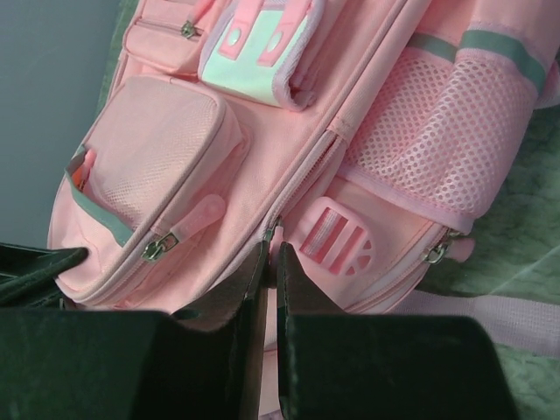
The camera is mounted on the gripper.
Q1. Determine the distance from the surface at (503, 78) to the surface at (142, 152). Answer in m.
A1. 0.199 meters.

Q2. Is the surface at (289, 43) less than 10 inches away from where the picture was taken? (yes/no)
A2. Yes.

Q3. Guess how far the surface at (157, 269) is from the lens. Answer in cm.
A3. 19.4 centimeters.

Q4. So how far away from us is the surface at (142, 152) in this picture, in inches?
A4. 8.5 inches.

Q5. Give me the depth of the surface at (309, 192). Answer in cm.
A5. 16.8 centimeters.

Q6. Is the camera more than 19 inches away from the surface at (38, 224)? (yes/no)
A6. Yes.

